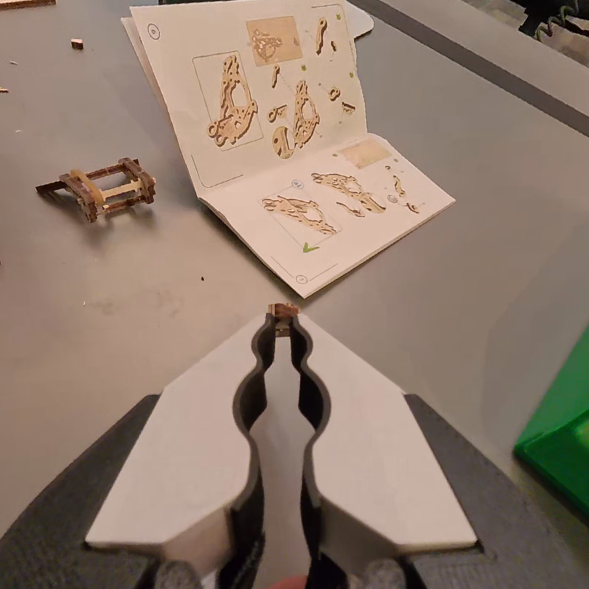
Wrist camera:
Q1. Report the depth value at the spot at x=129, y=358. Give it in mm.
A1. The camera is 174 millimetres from the spot at x=129, y=358.

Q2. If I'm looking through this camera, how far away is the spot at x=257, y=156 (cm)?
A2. I'd estimate 26.8 centimetres.

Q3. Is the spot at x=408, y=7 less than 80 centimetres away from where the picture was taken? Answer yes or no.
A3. yes

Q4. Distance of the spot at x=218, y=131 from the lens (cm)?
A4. The depth is 24.9 centimetres.

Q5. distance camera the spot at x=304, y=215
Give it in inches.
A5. About 10.0 inches from the camera.

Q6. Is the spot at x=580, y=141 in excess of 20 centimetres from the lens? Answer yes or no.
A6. yes

